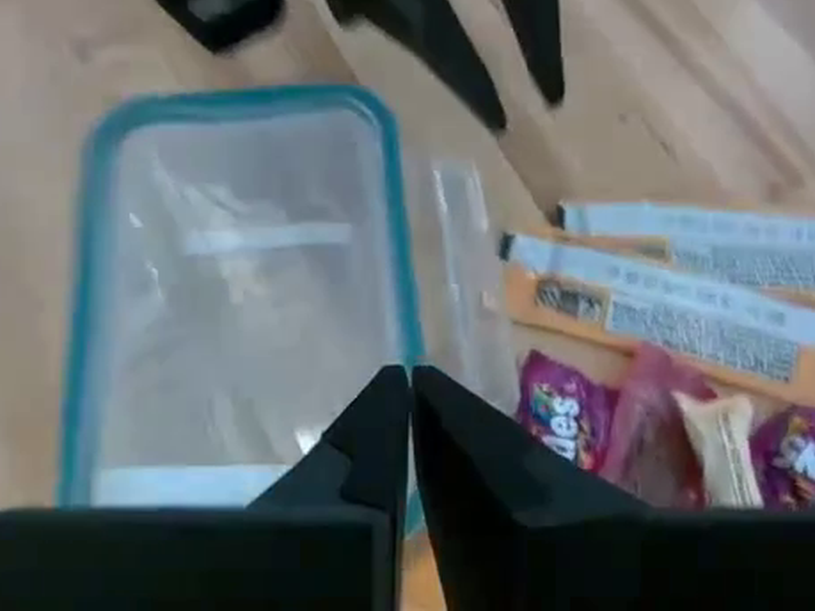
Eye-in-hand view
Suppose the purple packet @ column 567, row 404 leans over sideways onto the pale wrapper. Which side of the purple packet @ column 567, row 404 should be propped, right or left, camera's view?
Right.

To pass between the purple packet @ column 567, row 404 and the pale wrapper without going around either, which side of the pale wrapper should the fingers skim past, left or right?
Left.

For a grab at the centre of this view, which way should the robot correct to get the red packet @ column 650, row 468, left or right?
Right.

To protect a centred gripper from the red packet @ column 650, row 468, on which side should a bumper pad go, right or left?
Right.

